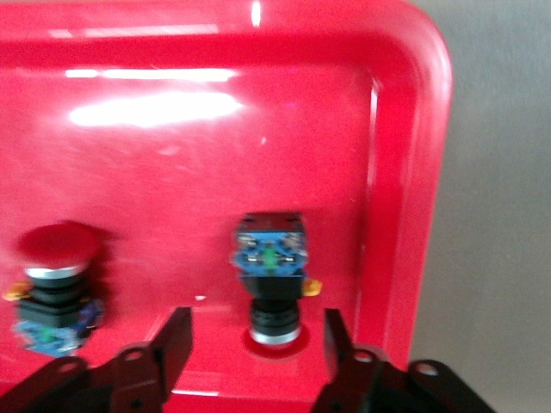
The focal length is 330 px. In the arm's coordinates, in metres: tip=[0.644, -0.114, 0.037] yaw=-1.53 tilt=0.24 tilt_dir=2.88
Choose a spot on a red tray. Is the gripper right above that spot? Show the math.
Red tray: at (159, 120)
Spot straight below the gripper: (259, 323)
Gap right in the picture ≈ -0.050 m
Gap up in the picture ≈ 0.101 m
Picture right, in the arm's axes = (cos(yaw), sin(yaw)) = (cos(-1.53), sin(-1.53)) = (0.041, -0.999)
Picture up, in the arm's axes = (-sin(yaw), cos(yaw)) = (0.999, 0.041)
Move = gap right × picture right + gap up × picture up = -0.050 × (0.041, -0.999) + 0.101 × (0.999, 0.041) = (0.099, 0.054) m
New position = tip + move = (0.644, -0.114) + (0.099, 0.054) = (0.743, -0.060) m
Length of the move = √(0.099² + 0.054²) = 0.113 m
Lined up (within 0.02 m)? 0.113 ≥ 0.02, so no
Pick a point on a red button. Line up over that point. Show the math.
Red button: at (60, 245)
Spot straight below the gripper: (259, 323)
Gap right in the picture ≈ -0.110 m
Gap up in the picture ≈ 0.037 m
Picture right, in the arm's axes = (cos(yaw), sin(yaw)) = (cos(-1.53), sin(-1.53)) = (0.041, -0.999)
Picture up, in the arm's axes = (-sin(yaw), cos(yaw)) = (0.999, 0.041)
Move = gap right × picture right + gap up × picture up = -0.110 × (0.041, -0.999) + 0.037 × (0.999, 0.041) = (0.032, 0.111) m
New position = tip + move = (0.644, -0.114) + (0.032, 0.111) = (0.676, -0.003) m
Length of the move = √(0.032² + 0.111²) = 0.116 m
Lined up to begin with (within 0.02 m)? 0.116 ≥ 0.02, so no
